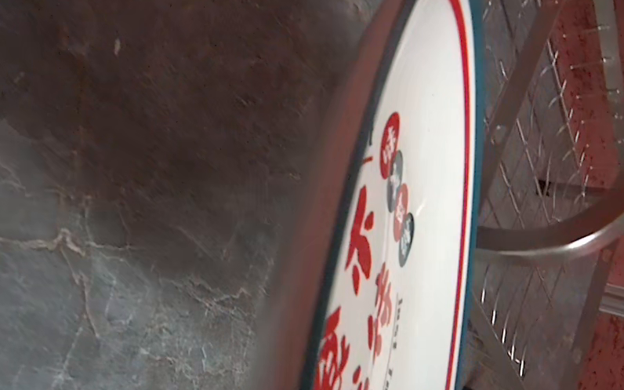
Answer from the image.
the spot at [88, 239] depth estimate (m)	0.20
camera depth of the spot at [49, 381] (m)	0.20
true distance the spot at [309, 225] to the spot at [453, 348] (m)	0.18
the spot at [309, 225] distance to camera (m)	0.07
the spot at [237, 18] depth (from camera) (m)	0.25
